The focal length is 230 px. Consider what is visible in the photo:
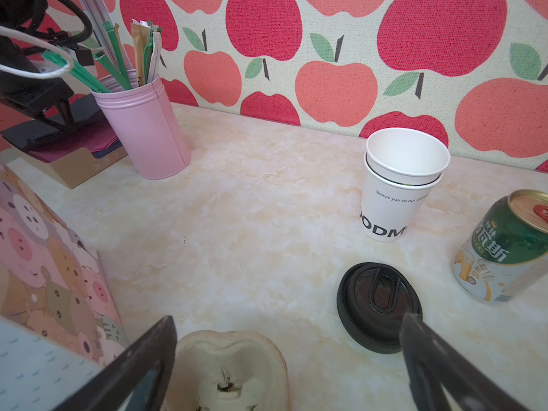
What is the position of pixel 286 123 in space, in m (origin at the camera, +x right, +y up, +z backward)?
(0.036, 0.208, -0.612)

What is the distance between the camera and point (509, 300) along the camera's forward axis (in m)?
0.241

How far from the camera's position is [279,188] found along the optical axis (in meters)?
0.414

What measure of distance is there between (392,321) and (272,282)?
0.142 metres

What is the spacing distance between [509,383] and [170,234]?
0.429m

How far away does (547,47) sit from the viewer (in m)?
0.315

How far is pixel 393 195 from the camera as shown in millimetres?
250

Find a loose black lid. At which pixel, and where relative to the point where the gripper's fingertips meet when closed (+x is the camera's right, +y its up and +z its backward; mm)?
(371,302), offset (100, -50, -147)

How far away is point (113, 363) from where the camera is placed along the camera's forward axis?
0.237 ft

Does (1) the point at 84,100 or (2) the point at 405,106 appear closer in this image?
(2) the point at 405,106

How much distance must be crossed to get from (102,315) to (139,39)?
14.06 inches

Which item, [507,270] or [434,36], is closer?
[507,270]

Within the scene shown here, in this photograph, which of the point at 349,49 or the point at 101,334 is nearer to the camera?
the point at 101,334

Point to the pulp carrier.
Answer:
(229, 359)

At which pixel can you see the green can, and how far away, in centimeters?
[520, 245], 19.4 centimeters

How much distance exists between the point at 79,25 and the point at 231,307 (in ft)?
2.689

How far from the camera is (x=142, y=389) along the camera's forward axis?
0.084 meters

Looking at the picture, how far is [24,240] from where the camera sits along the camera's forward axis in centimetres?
18.5

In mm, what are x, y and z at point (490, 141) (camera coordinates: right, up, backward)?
(427, 118, -421)

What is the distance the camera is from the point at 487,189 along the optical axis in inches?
14.33
